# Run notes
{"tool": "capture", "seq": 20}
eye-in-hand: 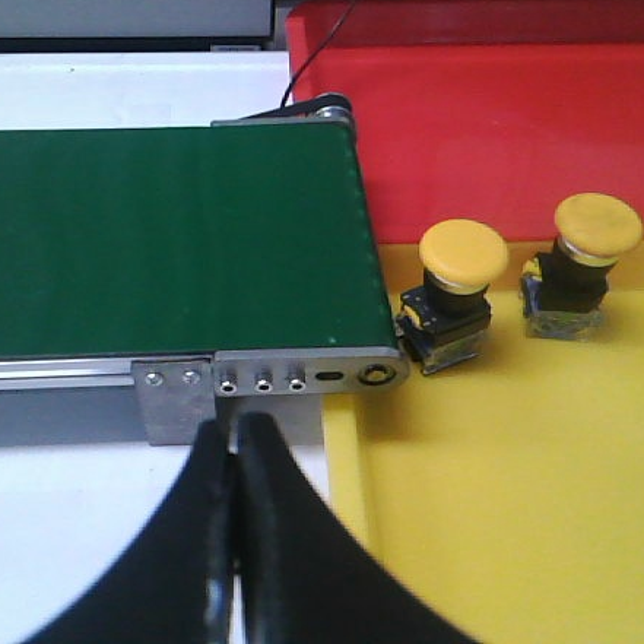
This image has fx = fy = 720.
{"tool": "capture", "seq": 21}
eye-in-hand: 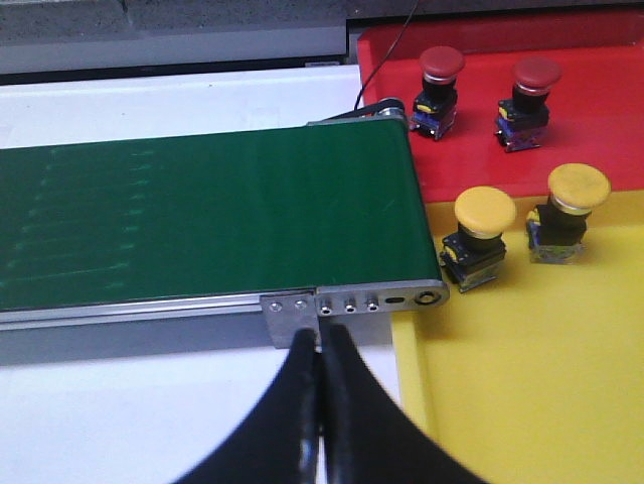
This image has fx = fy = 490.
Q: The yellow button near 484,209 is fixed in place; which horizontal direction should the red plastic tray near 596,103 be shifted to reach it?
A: left
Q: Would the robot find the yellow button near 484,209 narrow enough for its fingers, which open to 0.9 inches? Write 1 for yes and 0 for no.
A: 0
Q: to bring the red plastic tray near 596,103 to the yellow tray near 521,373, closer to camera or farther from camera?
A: closer
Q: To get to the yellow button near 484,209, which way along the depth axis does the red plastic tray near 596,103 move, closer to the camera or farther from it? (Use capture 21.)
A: closer
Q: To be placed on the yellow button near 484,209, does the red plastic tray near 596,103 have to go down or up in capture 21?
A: down
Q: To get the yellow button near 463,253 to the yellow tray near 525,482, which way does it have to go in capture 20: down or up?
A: down
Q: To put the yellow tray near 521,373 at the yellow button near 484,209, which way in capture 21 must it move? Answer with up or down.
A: up
